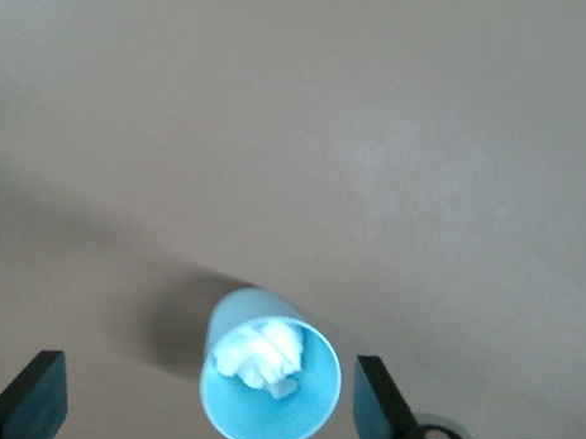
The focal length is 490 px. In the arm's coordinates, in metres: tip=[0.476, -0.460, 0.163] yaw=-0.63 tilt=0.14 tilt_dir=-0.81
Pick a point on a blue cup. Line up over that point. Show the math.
Blue cup: pixel (258, 421)
Where the gripper would land: (193, 262)
Offset right in the picture ≈ 0.031 m
Offset up in the picture ≈ -0.075 m
Picture right, in the arm's axes = (cos(yaw), sin(yaw)) = (cos(-0.63), sin(-0.63)) = (0.808, -0.589)
Picture up, in the arm's axes = (-sin(yaw), cos(yaw)) = (0.589, 0.808)
Move = offset right × picture right + offset up × picture up = 0.031 × (0.808, -0.589) + (-0.075) × (0.589, 0.808) = (-0.019, -0.079) m
Goal = tip + move = (0.476, -0.460) + (-0.019, -0.079) = (0.457, -0.539) m
Distance to move = √((-0.019)² + (-0.079)²) = 0.081 m
Lined up before the move (within 0.02 m)? 0.081 ≥ 0.02, so no
